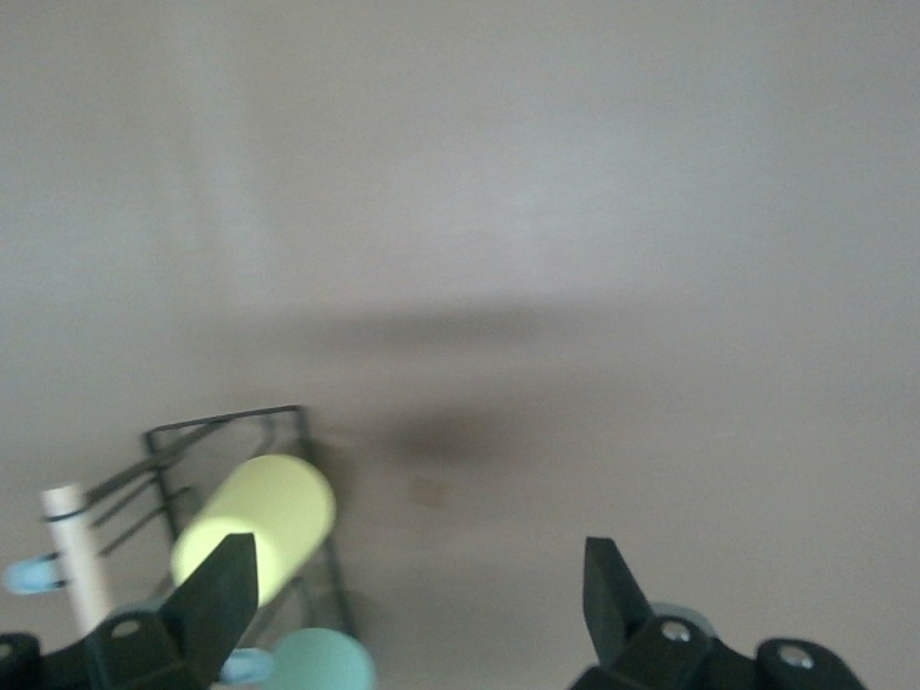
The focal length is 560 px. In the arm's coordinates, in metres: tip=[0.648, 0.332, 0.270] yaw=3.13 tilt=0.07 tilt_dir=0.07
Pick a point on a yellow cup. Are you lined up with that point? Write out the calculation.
Yellow cup: pixel (255, 518)
Going straight down, the gripper lands at: (471, 381)
Offset right in the picture ≈ -0.119 m
Offset up in the picture ≈ -0.056 m
Picture right, in the arm's axes = (cos(yaw), sin(yaw)) = (cos(3.13), sin(3.13)) = (-1.000, 0.012)
Picture up, in the arm's axes = (-sin(yaw), cos(yaw)) = (-0.012, -1.000)
Move = offset right * picture right + offset up * picture up = -0.119 * (-1.000, 0.012) + (-0.056) * (-0.012, -1.000) = (0.120, 0.055) m
Target = tip + move = (0.648, 0.332) + (0.120, 0.055) = (0.768, 0.387) m
Length of the move = sqrt(0.120^2 + 0.055^2) = 0.132 m
Lined up (within 0.02 m)? 0.132 >= 0.02, so no
